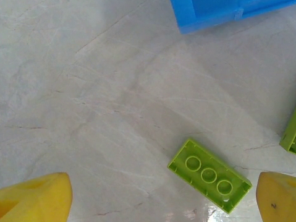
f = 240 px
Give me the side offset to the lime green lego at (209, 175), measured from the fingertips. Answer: right by 39 millimeters
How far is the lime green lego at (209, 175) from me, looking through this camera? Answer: 201 millimeters
